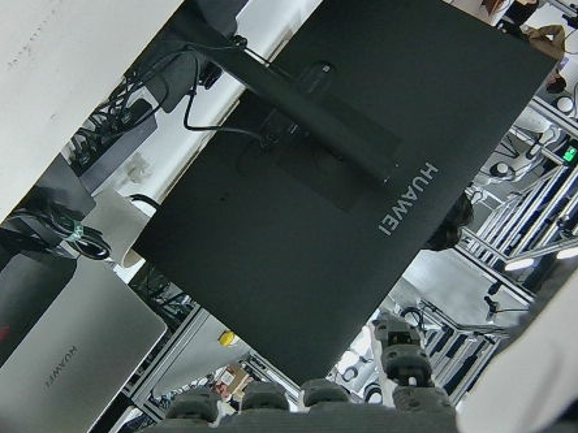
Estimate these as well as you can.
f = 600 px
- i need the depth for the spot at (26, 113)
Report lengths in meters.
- 0.502 m, roughly.
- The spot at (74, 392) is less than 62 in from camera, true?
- Yes.
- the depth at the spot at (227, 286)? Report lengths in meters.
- The camera is 0.774 m from the spot at (227, 286).
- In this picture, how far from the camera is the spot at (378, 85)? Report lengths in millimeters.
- About 810 mm from the camera.
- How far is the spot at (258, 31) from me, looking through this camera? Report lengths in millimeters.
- 1009 mm or so.
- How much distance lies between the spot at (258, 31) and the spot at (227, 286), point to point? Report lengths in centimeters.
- Close to 46.3 cm.
